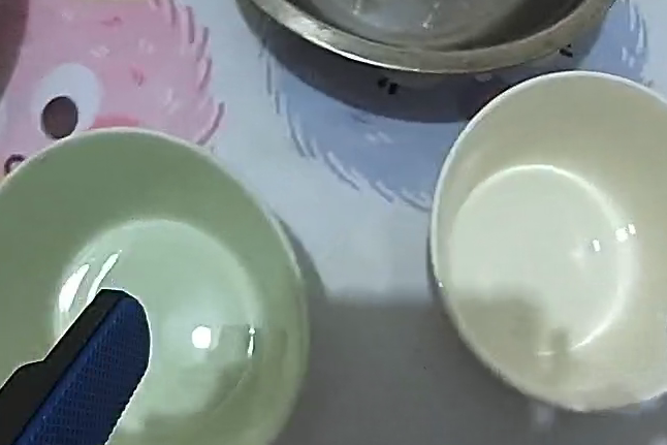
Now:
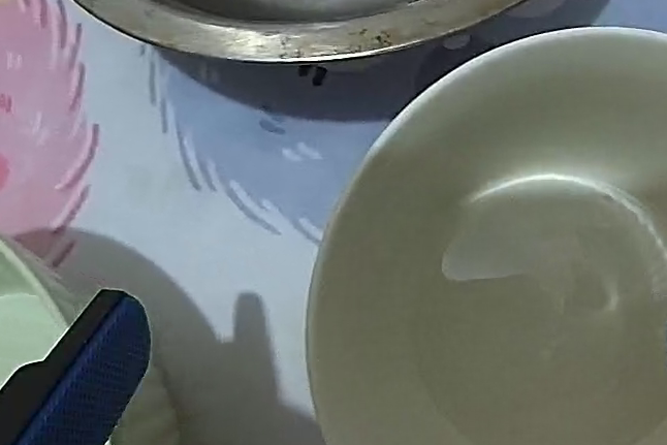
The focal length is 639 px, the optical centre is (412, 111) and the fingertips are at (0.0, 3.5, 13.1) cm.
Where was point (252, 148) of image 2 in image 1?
[344, 131]
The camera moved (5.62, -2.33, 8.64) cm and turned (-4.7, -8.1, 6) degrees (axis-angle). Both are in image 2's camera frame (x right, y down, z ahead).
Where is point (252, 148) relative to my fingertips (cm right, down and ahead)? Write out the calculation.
Same point in image 1: (344, 131)
Lens distortion: small
Corrected for the turn = (344, 131) rotated by (4.7, 8.1, -6) degrees = (434, 81)
Shift in x = 434 - 252 = 182 px
Pixels from centre = 434 - 412 = 22 px
Depth = (focal length * move right - pixels from centre * move ahead) / shift = (639 * 5.62 - 22 * 8.64) / 182 = (3591.18 - 190.08) / 182 = 3401.1 / 182 = 18.7 cm
Right of the camera = (x - centre x) * depth / focal length = (252 - 412) * 18.7 / 639 = -4.7 cm
Down from the camera = (y - centre y) * depth / focal length = (148 - 111) * 18.7 / 639 = 1.1 cm
Offset = (right, down, depth) - fingertips = (-4.7, 1.1, 18.7) - (0.0, 3.5, 13.1) = (-4.7, -2.4, 5.6) cm
Would the fingertips close on that exact spot? no
